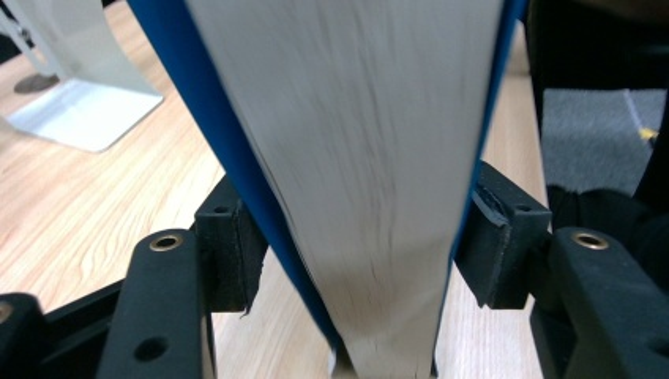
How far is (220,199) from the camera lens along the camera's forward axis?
0.270 feet

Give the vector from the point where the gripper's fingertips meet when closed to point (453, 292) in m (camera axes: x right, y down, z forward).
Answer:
(0.057, 0.056, 0.081)

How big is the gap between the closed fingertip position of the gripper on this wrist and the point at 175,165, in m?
0.216

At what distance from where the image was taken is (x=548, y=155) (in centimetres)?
106.5

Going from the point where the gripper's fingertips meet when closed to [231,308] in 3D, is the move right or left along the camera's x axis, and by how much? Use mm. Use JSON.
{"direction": "left", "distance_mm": 36}

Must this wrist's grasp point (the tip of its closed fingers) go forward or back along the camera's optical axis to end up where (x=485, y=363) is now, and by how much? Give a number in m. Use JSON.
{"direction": "forward", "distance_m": 0.056}

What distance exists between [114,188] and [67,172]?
0.174ft

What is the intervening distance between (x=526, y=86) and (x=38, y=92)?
49.9 centimetres

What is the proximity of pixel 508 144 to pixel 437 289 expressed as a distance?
0.730ft

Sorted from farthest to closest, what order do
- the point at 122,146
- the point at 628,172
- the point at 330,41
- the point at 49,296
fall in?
the point at 628,172
the point at 122,146
the point at 49,296
the point at 330,41

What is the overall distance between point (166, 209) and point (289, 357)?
0.140 meters

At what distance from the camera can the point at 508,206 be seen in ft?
0.258

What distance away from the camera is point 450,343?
0.175m

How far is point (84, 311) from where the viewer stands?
64mm

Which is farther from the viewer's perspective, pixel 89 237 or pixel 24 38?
pixel 24 38

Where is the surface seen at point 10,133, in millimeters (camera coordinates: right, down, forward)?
(-303, -53, 318)

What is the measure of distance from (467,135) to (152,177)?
0.875 ft

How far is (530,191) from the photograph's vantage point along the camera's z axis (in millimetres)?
237

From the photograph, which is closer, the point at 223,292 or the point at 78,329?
the point at 78,329

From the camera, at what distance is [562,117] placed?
1185 mm

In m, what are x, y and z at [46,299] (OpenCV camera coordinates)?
(-0.172, 0.065, 0.203)

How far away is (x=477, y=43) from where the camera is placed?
0.167 feet

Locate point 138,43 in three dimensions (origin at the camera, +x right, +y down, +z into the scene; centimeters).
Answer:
(-25.0, -18.7, 43.3)

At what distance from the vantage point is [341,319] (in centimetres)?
9.3

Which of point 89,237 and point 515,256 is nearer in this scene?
point 515,256

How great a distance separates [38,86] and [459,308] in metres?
0.471

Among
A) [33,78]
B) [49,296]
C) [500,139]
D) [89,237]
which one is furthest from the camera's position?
[33,78]
